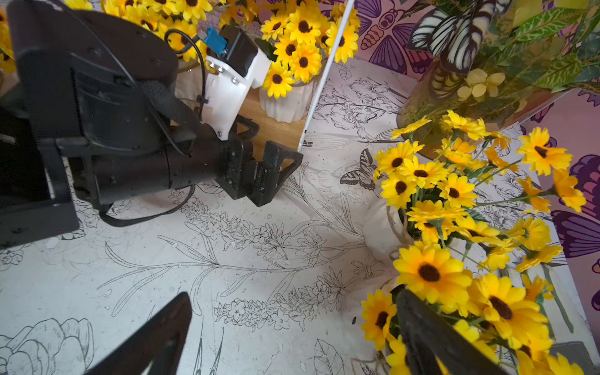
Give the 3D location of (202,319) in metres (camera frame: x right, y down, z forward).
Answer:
(-0.102, 0.139, 0.232)

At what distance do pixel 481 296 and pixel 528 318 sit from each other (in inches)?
1.00

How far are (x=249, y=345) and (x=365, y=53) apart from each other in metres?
0.59

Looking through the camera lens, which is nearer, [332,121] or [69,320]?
[69,320]

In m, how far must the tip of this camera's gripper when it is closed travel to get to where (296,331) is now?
0.18

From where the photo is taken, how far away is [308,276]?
270 millimetres

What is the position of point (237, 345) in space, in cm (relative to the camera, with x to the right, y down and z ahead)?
(-6.2, 16.2, 22.7)

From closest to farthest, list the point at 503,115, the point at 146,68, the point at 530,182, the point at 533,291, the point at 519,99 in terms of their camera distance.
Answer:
the point at 146,68
the point at 533,291
the point at 530,182
the point at 519,99
the point at 503,115

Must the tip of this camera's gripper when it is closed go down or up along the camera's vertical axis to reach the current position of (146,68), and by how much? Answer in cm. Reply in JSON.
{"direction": "up", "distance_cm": 11.1}

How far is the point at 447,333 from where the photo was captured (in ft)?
0.23

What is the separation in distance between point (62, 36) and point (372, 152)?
1.240ft

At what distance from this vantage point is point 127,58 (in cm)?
11.5

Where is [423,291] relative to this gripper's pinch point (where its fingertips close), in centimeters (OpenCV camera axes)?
(7.4, 0.7, 2.6)

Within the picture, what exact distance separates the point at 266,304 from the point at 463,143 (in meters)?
0.27

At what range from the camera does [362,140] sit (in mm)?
391

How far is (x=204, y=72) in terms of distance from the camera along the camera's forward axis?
188 millimetres

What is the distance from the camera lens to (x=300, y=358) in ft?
0.76

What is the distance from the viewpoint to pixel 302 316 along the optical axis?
0.25m

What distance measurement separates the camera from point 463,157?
21.1 cm

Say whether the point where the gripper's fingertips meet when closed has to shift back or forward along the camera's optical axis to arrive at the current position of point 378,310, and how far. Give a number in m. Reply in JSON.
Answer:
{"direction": "forward", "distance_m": 0.072}

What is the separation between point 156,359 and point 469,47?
0.31 metres

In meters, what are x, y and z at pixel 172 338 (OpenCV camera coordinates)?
(-0.048, 0.056, 0.082)

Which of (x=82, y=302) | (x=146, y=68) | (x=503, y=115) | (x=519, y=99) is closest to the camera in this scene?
(x=146, y=68)

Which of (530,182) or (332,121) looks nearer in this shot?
(530,182)

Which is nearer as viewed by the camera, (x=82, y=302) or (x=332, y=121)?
(x=82, y=302)

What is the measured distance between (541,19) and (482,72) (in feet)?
0.20

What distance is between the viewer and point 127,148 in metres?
0.14
